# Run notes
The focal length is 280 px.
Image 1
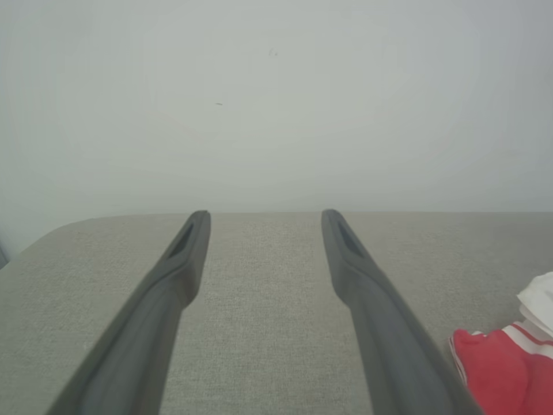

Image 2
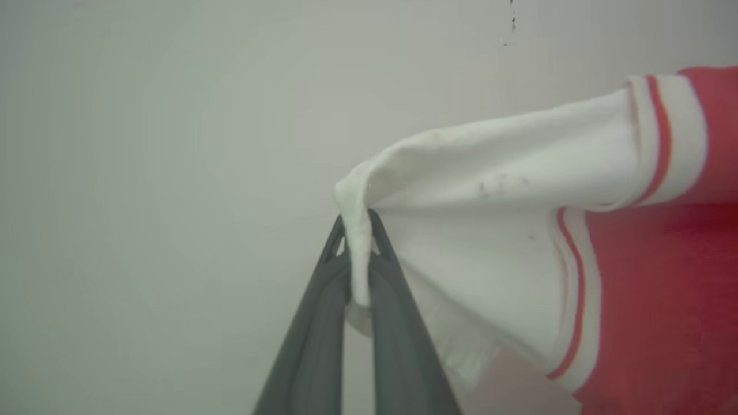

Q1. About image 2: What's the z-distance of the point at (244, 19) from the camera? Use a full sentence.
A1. The scene depth at the point at (244, 19) is 12.3 inches.

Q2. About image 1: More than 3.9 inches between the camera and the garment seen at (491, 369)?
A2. yes

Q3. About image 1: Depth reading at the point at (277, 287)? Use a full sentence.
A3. The camera is separated from the point at (277, 287) by 12.6 inches.

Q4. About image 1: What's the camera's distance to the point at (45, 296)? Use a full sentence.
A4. The point at (45, 296) sits 12.4 inches from the camera.

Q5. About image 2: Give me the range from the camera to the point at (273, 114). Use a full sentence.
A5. The camera sees the point at (273, 114) at a depth of 13.3 inches.

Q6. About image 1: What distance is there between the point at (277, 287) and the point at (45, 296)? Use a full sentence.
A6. The straight-line distance between the point at (277, 287) and the point at (45, 296) is 10.5 inches.

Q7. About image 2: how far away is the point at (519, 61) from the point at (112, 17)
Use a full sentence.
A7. The distance of the point at (112, 17) from the point at (519, 61) is about 19.1 inches.

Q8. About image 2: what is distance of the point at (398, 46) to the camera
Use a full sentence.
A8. The distance between the lens and the point at (398, 46) is 13.8 inches.

